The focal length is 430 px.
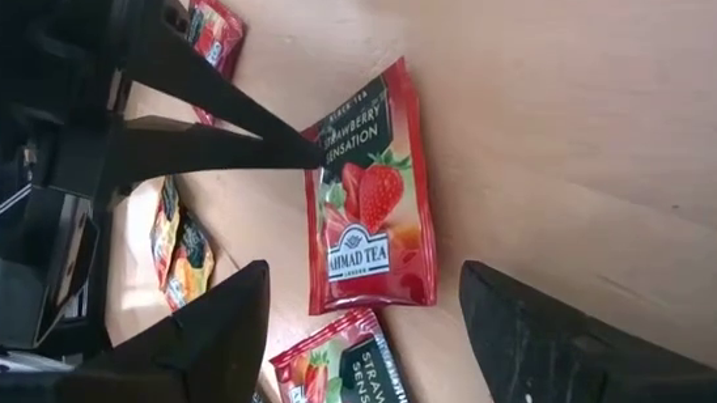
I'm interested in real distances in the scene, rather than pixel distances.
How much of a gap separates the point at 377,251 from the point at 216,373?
0.268 ft

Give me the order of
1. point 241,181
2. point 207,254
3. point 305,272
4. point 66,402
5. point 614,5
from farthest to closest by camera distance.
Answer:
point 207,254, point 241,181, point 305,272, point 614,5, point 66,402

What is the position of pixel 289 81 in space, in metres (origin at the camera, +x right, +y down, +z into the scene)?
(-0.031, -0.053, 0.188)

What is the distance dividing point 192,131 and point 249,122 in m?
0.020

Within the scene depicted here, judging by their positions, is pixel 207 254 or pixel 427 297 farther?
pixel 207 254

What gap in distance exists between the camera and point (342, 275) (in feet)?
0.503

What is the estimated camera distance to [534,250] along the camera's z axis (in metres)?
0.106

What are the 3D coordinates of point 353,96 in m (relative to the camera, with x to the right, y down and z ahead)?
(-0.002, -0.038, 0.155)

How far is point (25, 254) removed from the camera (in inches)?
5.31

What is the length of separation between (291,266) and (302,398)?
0.182 feet

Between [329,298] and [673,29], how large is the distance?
0.125 meters

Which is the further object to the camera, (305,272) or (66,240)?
(305,272)

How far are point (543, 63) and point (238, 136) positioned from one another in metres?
0.104

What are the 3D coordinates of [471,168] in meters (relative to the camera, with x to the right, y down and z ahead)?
(0.031, -0.009, 0.119)

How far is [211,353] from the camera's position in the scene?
6.2cm

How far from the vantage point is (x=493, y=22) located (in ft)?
0.375

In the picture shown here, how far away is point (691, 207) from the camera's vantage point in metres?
0.084

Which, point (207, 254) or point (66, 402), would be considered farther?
point (207, 254)

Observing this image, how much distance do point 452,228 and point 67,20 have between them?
12.6cm

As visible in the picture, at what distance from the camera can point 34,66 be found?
11.3 centimetres

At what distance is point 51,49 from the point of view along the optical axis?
115mm

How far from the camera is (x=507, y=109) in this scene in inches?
4.40

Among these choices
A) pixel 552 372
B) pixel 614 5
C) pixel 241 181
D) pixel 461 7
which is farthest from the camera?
pixel 241 181
